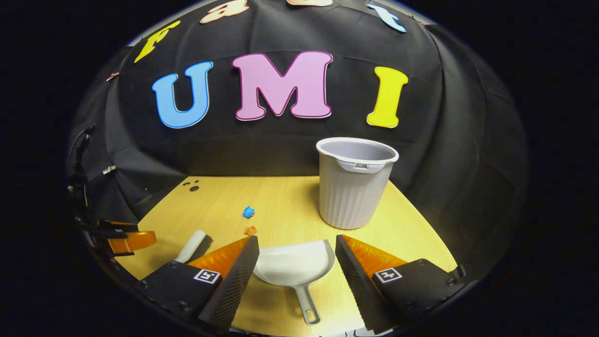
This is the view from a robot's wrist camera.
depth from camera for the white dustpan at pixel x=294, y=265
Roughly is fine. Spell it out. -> Thirty centimetres.
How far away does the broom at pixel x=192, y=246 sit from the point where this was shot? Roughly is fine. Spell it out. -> Twenty-seven centimetres.
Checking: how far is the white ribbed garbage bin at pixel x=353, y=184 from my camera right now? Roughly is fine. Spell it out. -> Thirty-three centimetres.
